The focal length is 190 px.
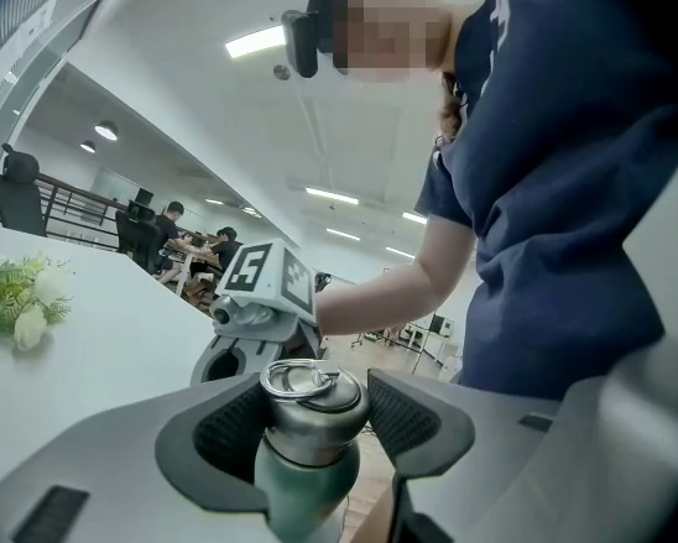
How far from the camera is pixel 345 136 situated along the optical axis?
3249 mm

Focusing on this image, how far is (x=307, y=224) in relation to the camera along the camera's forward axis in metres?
5.77

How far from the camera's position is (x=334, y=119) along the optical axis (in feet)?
9.52

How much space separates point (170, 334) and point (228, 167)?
12.824 feet

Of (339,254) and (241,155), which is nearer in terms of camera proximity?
(241,155)

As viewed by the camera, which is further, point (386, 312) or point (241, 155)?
point (241, 155)

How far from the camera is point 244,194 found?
3707 mm

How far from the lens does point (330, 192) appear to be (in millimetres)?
4099

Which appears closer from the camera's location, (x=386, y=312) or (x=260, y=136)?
(x=386, y=312)

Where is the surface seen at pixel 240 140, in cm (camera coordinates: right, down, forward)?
(-183.8, -262.1, 298.1)

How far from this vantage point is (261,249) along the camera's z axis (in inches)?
6.63

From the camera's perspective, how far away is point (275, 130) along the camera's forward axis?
328.3cm

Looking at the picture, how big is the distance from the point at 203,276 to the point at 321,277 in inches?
68.80

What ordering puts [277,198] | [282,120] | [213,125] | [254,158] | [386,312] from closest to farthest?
[386,312]
[213,125]
[282,120]
[254,158]
[277,198]

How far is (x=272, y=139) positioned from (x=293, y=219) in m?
2.72

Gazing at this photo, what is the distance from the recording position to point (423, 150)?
304.4 centimetres

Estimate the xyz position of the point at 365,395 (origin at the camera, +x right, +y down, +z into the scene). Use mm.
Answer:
(17, 74, 99)

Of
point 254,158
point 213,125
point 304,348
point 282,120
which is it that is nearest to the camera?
point 304,348

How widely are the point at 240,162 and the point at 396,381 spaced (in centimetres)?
439.4

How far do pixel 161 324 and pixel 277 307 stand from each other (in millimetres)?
318

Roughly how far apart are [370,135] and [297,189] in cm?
266.4

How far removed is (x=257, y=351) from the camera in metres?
0.14

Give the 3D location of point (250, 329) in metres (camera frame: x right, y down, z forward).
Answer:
(-0.081, 0.054, 0.156)
